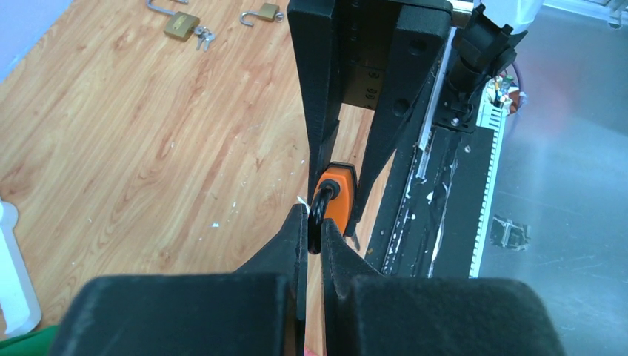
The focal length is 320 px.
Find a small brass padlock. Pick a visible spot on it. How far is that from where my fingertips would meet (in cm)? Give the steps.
Where the fingertips would meet: pixel (318, 221), depth ≈ 14.9 cm
Small brass padlock: pixel (181, 24), depth ≈ 60.6 cm
Ahead = object depth - fingertip depth = 60.6 - 14.9 = 45.7 cm
Right of the fingertips ≈ -26.3 cm
Down from the fingertips ≈ -31.9 cm
Distance = √(ahead² + right² + down²) = √(45.7² + (-26.3)² + (-31.9)²) = 61.6 cm
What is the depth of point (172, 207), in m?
0.49
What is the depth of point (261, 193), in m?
0.50
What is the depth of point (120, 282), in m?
0.04
